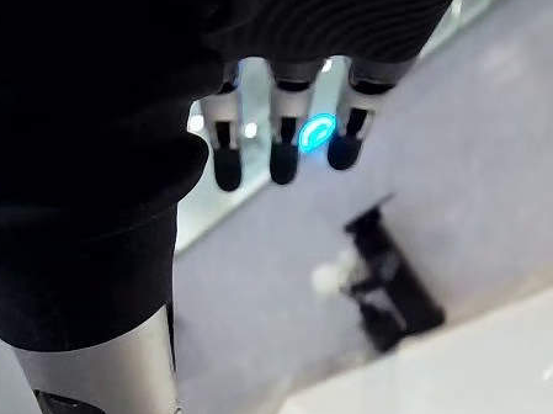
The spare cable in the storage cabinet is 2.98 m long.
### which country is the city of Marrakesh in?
Marrakesh is in Morocco.

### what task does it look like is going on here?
unclear, maybe reaching toward something

### Measure the spot at (392, 287) to the point at (329, 256), straight line. Roughly is fine.
12 cm

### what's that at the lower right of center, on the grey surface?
It's a blurry, angular black object with a whitish blob on its left side, but I can't tell exactly what it is.

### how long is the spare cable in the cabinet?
The spare cable is 2.98 m long.

### From where this photo was taken, how far away is the spot at (392, 287)? Roughly is fine.
53 cm

### How far off is the point at (294, 360) from whoever took this picture? Roughly is fine.
66 cm

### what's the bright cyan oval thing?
It looks like a glowing light with a paler curved mark inside it.

